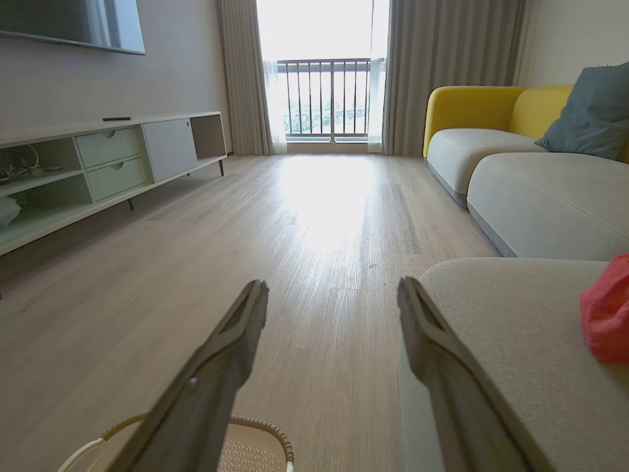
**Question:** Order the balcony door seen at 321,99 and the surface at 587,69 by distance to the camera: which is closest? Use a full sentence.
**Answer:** Between the surface at 587,69 and the balcony door seen at 321,99, the nearer to the camera turns out to be the surface at 587,69.

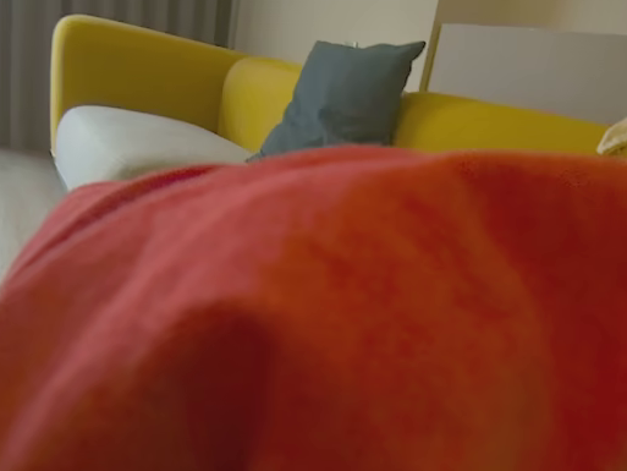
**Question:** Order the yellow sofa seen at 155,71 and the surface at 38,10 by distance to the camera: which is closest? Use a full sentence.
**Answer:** Between the surface at 38,10 and the yellow sofa seen at 155,71, the nearer to the camera turns out to be the yellow sofa seen at 155,71.

